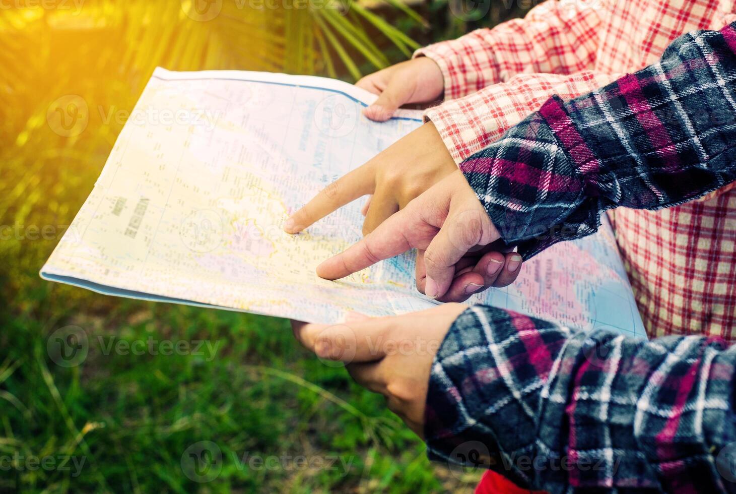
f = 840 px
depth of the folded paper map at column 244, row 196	78 cm.
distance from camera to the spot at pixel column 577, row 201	69 cm.
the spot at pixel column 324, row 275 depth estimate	74 cm.
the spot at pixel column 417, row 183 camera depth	73 cm.
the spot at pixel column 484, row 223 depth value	68 cm.
